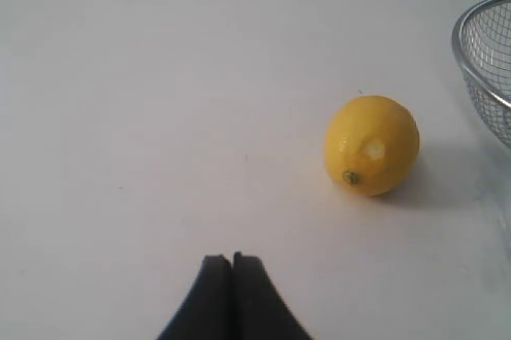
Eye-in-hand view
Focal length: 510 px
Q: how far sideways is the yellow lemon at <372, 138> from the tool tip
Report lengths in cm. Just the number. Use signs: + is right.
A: +8
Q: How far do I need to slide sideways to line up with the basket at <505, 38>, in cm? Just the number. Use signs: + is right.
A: +22
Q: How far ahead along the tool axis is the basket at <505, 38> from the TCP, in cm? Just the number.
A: 31
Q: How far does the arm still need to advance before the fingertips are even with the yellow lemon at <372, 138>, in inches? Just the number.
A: 7
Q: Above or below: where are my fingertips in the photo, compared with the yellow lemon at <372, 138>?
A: below
